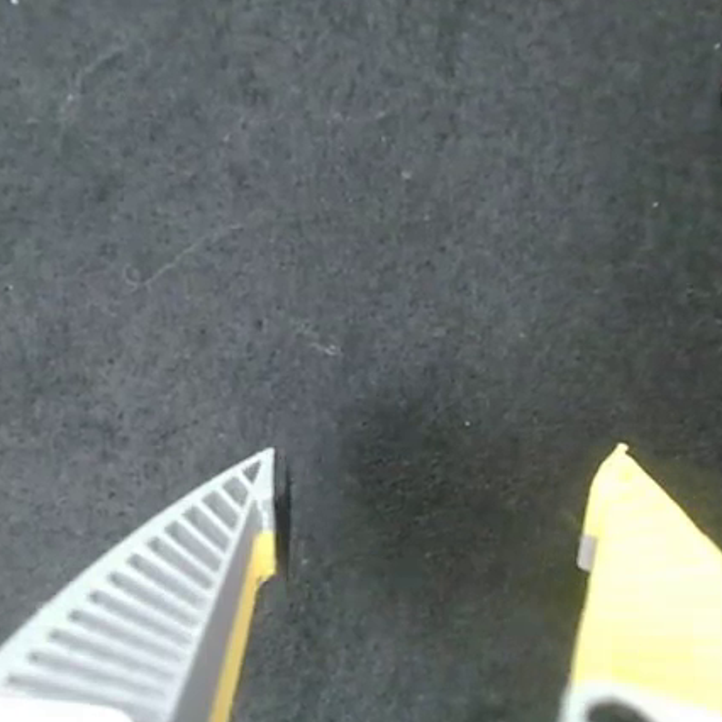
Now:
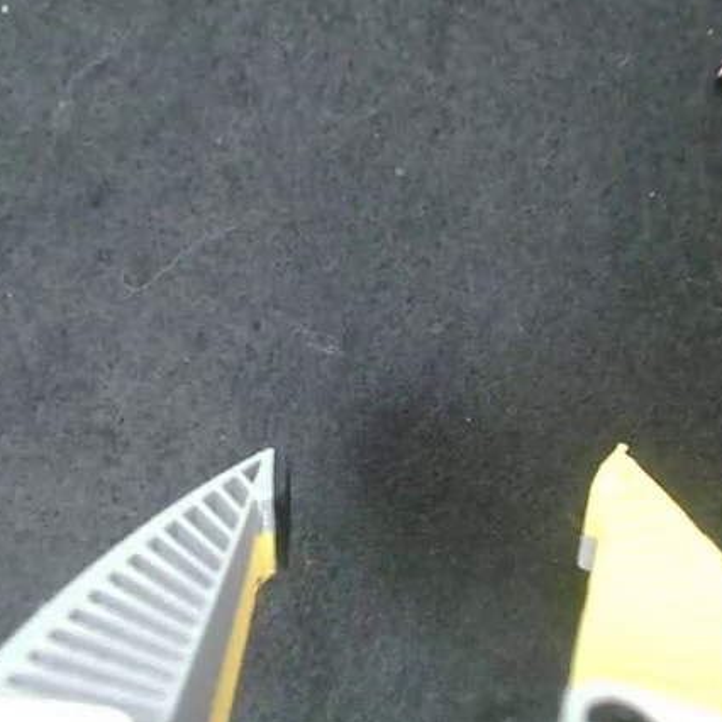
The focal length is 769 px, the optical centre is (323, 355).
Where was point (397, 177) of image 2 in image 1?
[403, 180]
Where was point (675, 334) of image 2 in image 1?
[674, 344]
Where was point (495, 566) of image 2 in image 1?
[490, 571]
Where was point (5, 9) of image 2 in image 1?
[15, 0]
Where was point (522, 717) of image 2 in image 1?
[514, 720]
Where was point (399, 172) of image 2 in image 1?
[405, 175]
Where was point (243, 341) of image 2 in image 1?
[245, 340]
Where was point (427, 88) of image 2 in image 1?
[437, 93]
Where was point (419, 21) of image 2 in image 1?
[430, 25]
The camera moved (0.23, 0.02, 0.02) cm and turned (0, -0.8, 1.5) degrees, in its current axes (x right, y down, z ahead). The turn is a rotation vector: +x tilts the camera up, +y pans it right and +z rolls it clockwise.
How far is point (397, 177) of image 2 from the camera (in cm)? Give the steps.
Match in image 1: (403, 180)
Lens distortion: small
Without the rotation = (403, 180) rotated by (0, 0.8, -1.5) degrees = (409, 178)
Shift in x = 409 - 397 = 12 px
Pixels from centre = 409 - 323 = 86 px
Depth = (focal length * move right - pixels from centre * move ahead) / shift = (769 * 0.23 - 86 * 0.02) / 12 = (176.87 - 1.72) / 12 = 175.15 / 12 = 14.6 cm
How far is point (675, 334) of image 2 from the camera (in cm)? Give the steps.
Match in image 1: (674, 344)
Lens distortion: small
Without the rotation = (674, 344) rotated by (0, 0.8, -1.5) degrees = (687, 335)
Shift in x = 687 - 675 = 12 px
Pixels from centre = 687 - 323 = 364 px
Depth = (focal length * move right - pixels from centre * move ahead) / shift = (769 * 0.23 - 364 * 0.02) / 12 = (176.87 - 7.28) / 12 = 169.59 / 12 = 14.1 cm
